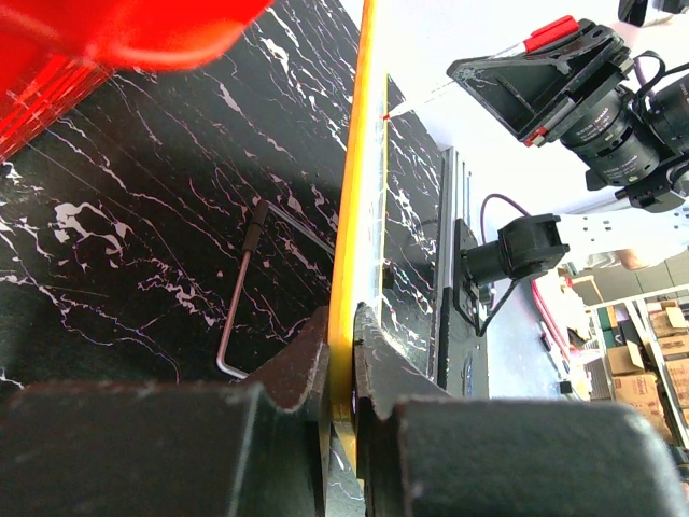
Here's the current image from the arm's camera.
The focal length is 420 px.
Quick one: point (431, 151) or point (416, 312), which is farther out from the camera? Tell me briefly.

Point (431, 151) is deeper.

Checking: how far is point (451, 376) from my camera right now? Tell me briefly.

I'd say 537 mm.

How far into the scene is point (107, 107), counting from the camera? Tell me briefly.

Estimated at 277 mm.

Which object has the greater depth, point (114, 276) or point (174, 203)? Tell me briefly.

Point (174, 203) is farther.

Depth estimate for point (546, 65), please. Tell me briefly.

Close to 338 mm.

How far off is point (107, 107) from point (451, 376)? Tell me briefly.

Close to 466 mm.

